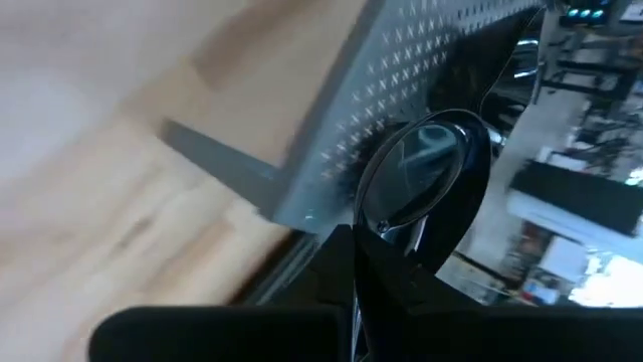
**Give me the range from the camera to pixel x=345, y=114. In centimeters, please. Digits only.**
16

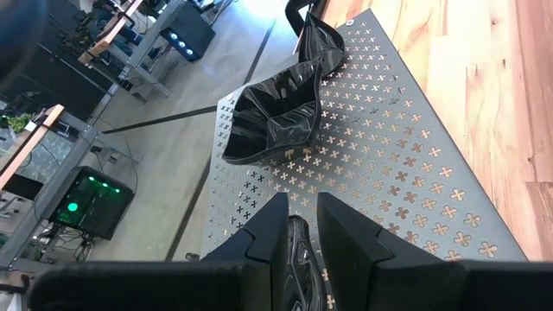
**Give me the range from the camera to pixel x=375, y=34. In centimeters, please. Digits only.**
27

